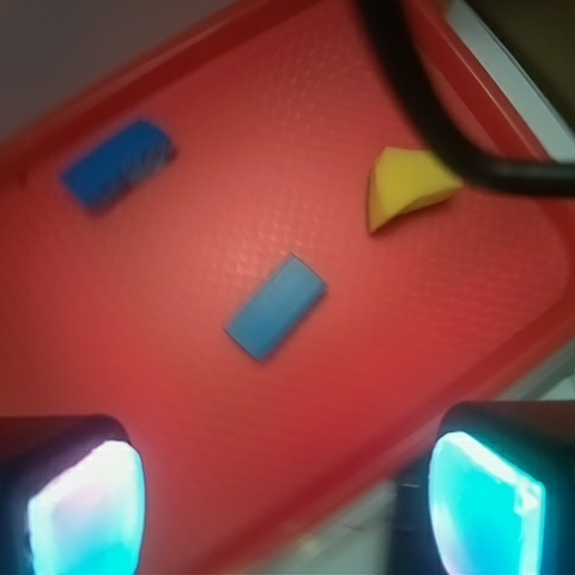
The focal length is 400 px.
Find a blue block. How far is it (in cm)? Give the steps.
Location: (273, 308)
Edge pixels: (242, 347), (311, 270)
Size in pixels = sqrt((311 - 242)**2 + (347 - 270)**2) = 103 px
Actual size ~ 6.1 cm
Depth = focal length * actual size / size in pixels = 400 * 6.1 / 103 = 23.7 cm
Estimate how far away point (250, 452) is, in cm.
24.4
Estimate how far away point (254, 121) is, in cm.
26.7
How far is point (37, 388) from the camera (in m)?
0.249
